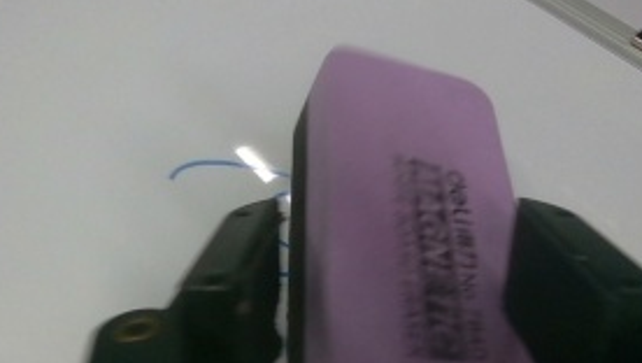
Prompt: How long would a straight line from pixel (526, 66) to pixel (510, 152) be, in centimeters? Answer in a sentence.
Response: The estimated distance from pixel (510, 152) to pixel (526, 66) is 4.2 centimeters.

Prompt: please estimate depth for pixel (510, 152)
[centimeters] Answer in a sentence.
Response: The camera sees pixel (510, 152) at a depth of 16.2 centimeters.

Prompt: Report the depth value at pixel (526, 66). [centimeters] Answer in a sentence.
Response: The range from the camera to pixel (526, 66) is 18.5 centimeters.

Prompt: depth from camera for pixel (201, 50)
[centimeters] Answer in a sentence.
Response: The estimated depth of pixel (201, 50) from the camera is 18.3 centimeters.

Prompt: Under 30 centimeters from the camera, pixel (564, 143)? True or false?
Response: true

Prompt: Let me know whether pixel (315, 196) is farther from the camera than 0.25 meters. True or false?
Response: false

